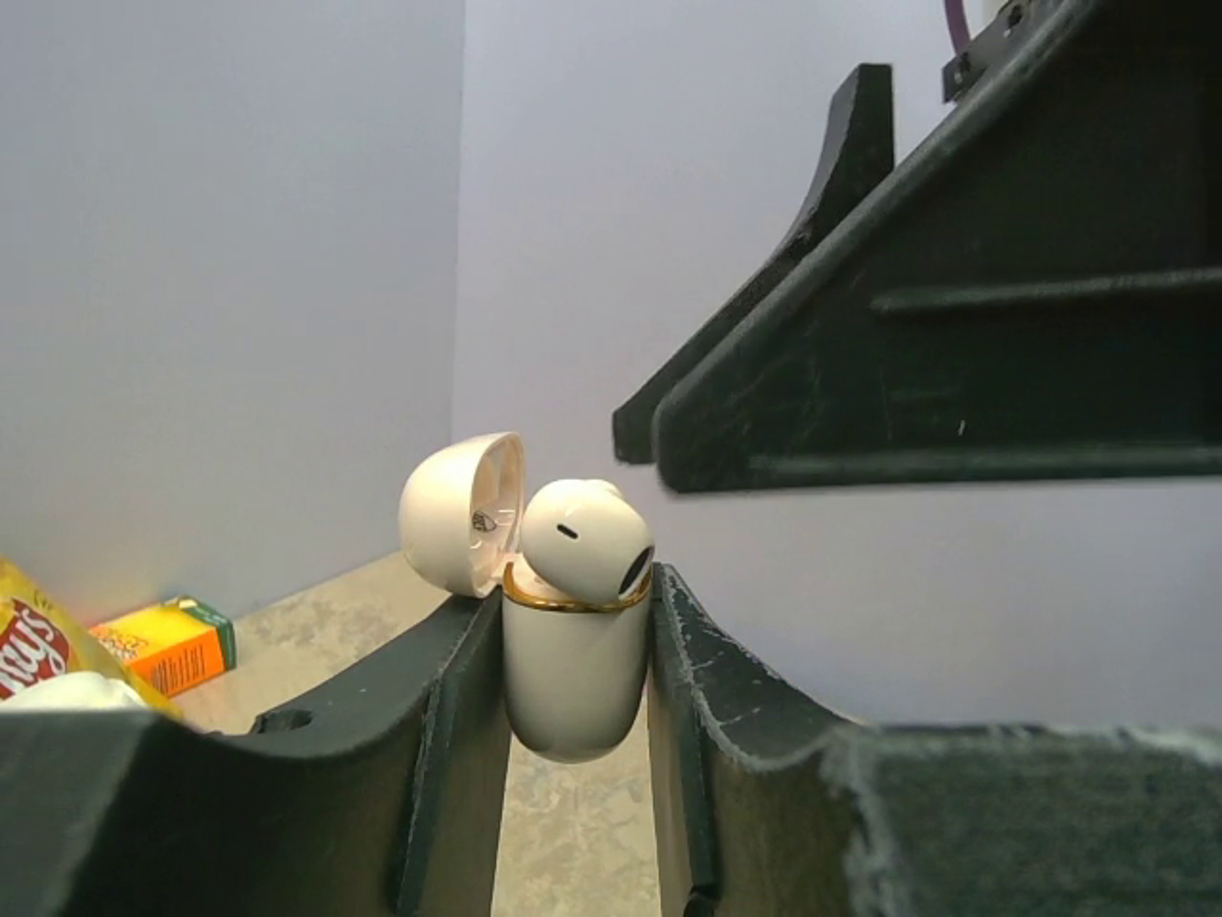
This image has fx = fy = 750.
gripper opening for the earbud at (587,543) = 2.0 cm
viewer distance to the earbud at (587,543) = 10.1 cm
farther from camera (the charging case at (575,658) vs the crisp bag at (44,644)) = The crisp bag
